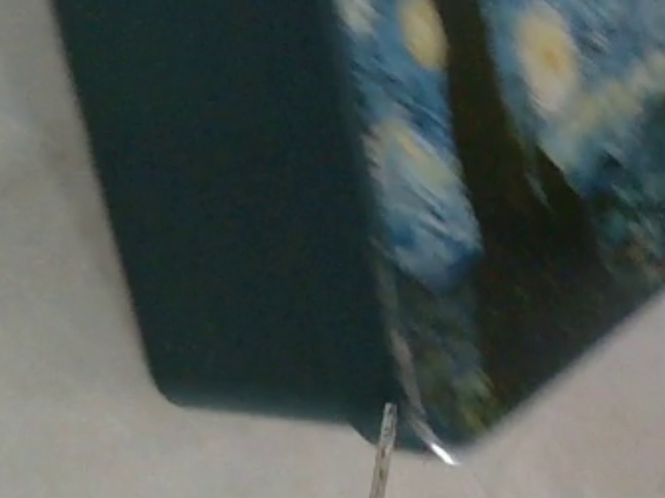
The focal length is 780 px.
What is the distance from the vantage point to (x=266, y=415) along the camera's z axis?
150mm

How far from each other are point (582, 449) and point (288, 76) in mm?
246

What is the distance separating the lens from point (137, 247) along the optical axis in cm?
15.8

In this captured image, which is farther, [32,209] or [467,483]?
[467,483]

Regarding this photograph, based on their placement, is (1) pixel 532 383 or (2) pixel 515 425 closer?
(1) pixel 532 383

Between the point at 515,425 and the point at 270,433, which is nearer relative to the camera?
the point at 270,433

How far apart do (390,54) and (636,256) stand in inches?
3.51

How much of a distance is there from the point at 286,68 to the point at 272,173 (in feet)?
0.056

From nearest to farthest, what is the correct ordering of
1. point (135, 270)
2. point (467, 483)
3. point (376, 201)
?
point (376, 201)
point (135, 270)
point (467, 483)

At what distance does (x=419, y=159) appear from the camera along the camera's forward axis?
0.392 ft

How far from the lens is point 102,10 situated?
0.144 m

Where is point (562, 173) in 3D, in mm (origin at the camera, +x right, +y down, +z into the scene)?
(45, -15, 152)

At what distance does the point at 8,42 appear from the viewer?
0.499 feet

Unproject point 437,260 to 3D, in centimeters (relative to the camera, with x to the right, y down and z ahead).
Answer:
(1.6, 0.2, 12.2)

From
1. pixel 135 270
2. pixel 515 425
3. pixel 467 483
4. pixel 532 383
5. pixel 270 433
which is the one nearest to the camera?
pixel 532 383

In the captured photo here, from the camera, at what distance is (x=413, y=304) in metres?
0.117

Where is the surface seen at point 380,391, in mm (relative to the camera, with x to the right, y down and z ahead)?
(7, 22, 120)

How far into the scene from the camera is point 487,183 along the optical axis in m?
0.132

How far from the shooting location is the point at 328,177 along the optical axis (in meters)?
0.116

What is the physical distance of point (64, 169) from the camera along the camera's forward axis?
0.159 m

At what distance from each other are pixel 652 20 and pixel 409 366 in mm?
123

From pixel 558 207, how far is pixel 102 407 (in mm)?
101

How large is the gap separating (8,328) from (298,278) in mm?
61
